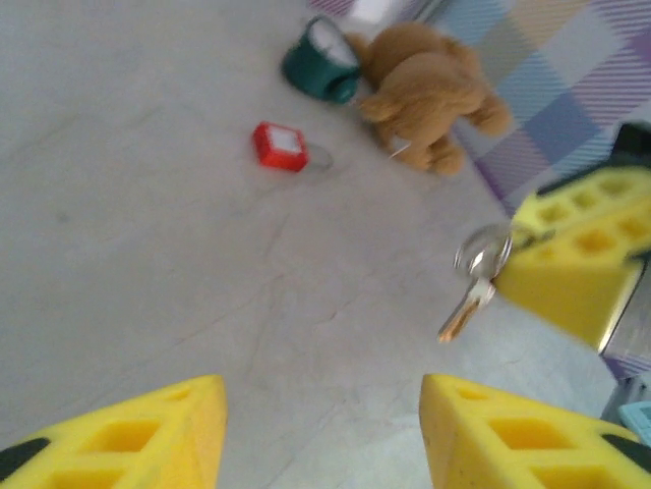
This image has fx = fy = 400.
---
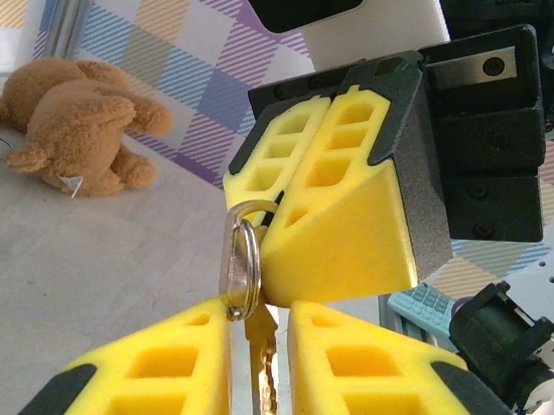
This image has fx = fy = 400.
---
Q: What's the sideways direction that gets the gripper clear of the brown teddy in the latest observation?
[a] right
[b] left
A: a
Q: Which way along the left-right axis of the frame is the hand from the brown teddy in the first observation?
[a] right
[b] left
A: b
